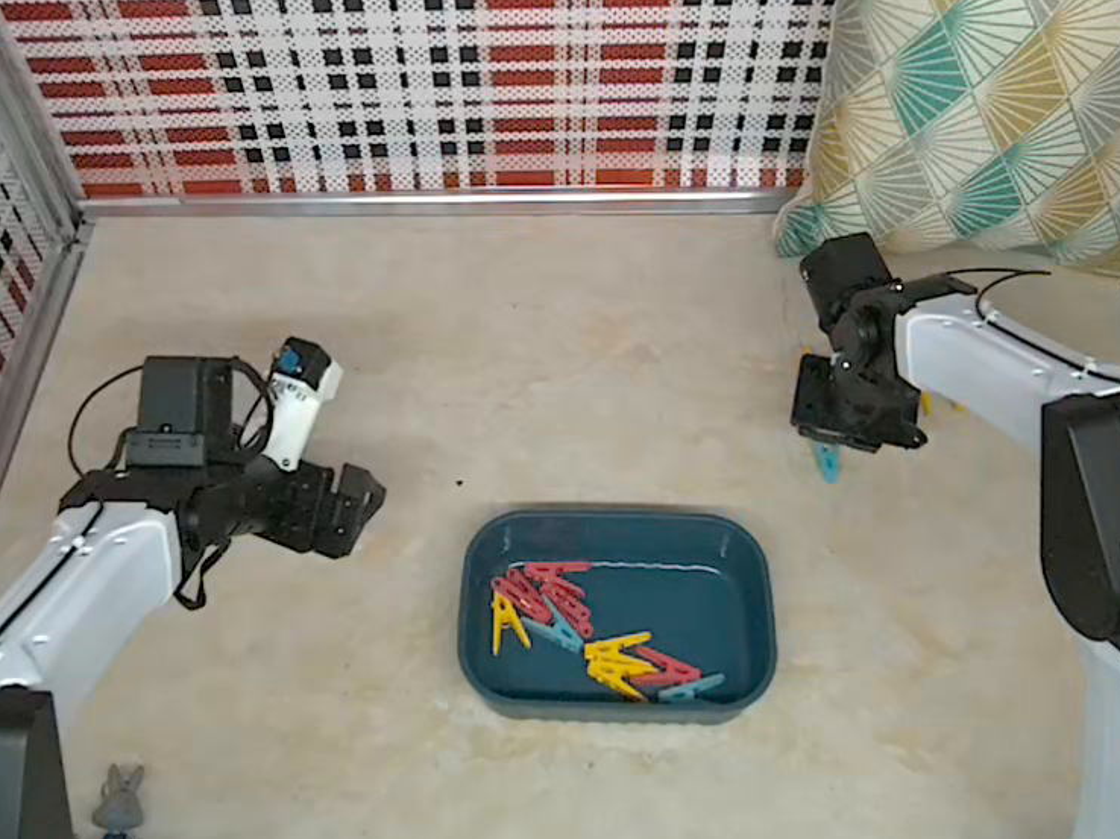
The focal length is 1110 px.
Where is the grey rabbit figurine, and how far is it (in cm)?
(119, 809), 81.4 cm
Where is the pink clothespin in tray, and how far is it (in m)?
(541, 589), 0.934 m
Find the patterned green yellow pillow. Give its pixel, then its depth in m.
(1013, 87), 0.964 m
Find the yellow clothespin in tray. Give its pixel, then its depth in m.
(612, 662), 0.897 m
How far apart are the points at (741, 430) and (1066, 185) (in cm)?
37.6
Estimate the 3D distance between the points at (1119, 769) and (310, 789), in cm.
55.9
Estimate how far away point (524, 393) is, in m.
1.09
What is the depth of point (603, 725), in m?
0.88
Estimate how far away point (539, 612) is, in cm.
92.5
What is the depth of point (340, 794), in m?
0.85
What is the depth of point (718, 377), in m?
1.10
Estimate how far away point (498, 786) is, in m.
0.85
